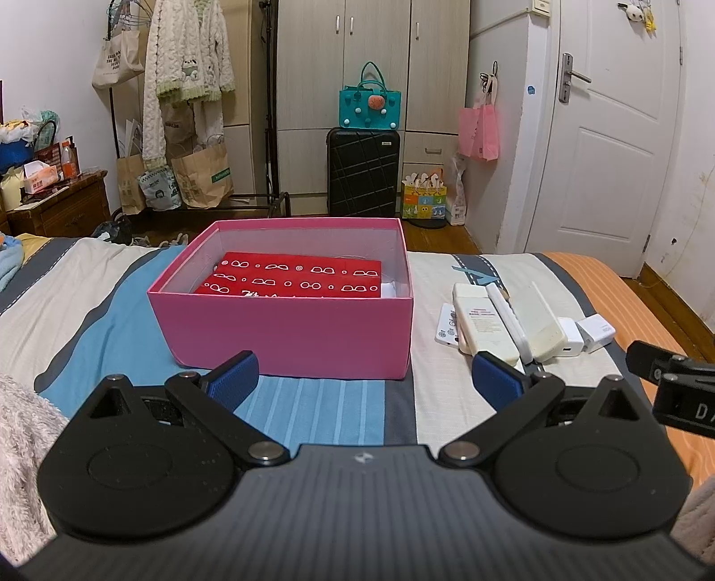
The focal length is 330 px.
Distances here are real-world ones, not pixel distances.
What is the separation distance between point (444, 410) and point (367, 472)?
29.2cm

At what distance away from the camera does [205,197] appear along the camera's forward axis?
1504mm

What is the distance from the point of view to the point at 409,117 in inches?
65.75

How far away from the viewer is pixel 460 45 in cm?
146.9

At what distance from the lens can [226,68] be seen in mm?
1374

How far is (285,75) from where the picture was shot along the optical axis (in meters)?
1.464

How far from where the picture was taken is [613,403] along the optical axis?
0.233 ft

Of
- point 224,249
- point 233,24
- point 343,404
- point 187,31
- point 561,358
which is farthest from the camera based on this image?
point 233,24

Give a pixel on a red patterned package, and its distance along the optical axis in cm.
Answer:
[295,279], 46.0 cm

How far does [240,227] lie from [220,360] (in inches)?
8.51

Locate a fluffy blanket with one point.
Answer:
(23,429)

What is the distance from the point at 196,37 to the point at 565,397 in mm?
1711

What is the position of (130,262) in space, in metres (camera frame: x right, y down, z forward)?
(-0.485, -0.023, 0.577)

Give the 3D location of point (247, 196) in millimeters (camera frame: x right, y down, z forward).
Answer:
(-635, -427, 1751)

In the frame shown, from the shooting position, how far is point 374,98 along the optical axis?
1412 millimetres

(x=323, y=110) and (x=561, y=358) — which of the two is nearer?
(x=561, y=358)

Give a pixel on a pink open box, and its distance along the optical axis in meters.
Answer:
(291, 331), 0.315 meters

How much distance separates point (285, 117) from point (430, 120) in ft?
2.597

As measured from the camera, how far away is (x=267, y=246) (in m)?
0.492

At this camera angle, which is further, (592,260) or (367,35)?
(367,35)
